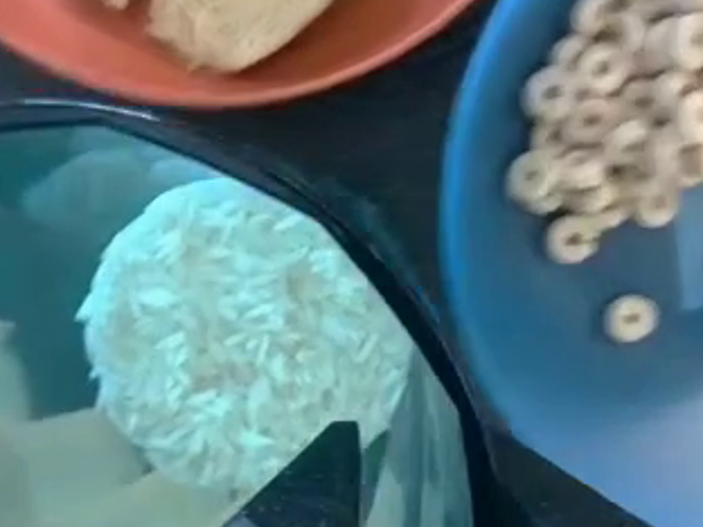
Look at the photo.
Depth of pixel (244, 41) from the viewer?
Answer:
In camera coordinates, pixel (244, 41) has a depth of 20 cm.
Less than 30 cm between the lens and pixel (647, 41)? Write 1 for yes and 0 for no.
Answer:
1
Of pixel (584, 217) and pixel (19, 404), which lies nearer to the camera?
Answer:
Comparing pixel (584, 217) and pixel (19, 404), the smaller distance from the camera belongs to pixel (19, 404).
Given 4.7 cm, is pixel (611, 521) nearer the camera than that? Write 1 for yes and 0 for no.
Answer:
0
